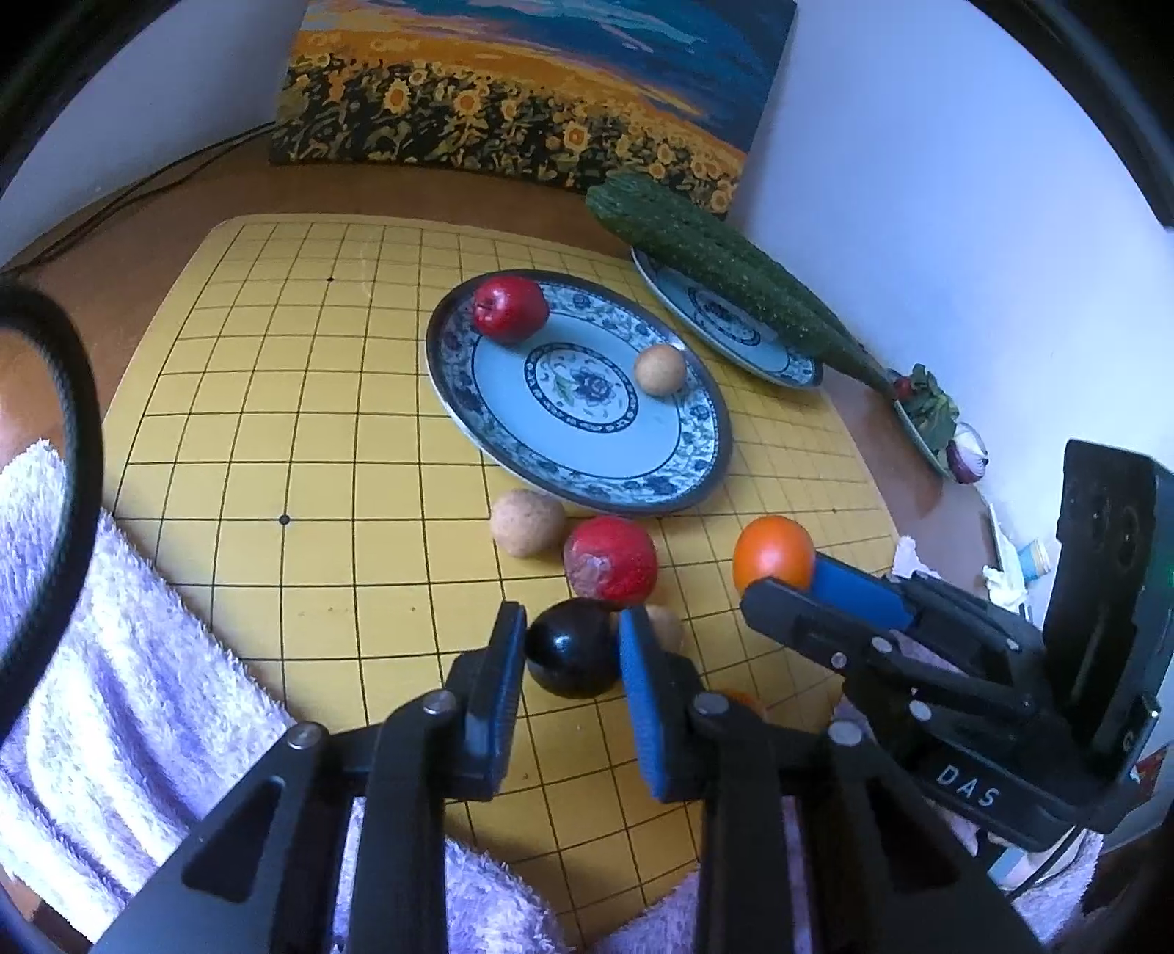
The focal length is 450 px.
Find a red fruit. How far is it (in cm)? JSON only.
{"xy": [611, 562], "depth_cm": 13.4}
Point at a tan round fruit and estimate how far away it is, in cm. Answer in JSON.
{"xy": [525, 523], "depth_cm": 13.5}
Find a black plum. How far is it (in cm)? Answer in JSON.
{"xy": [571, 657], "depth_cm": 11.5}
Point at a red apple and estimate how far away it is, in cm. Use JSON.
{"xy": [508, 309], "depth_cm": 17.6}
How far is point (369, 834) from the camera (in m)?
0.045
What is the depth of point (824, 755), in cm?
6.2
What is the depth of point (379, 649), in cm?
11.8
